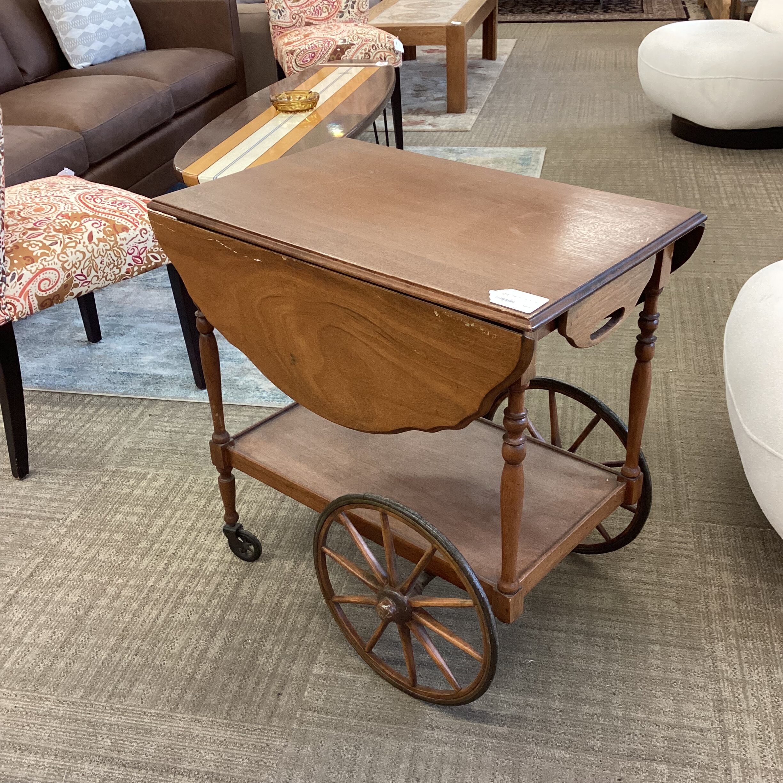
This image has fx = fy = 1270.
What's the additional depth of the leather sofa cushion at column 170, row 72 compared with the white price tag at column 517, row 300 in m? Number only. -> 2.13
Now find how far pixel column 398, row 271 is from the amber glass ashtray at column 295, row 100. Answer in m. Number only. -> 1.62
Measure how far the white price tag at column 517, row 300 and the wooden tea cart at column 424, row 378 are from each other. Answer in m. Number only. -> 0.20
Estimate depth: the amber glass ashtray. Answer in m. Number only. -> 3.34
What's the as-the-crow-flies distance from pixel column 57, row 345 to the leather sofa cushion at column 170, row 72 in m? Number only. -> 1.20
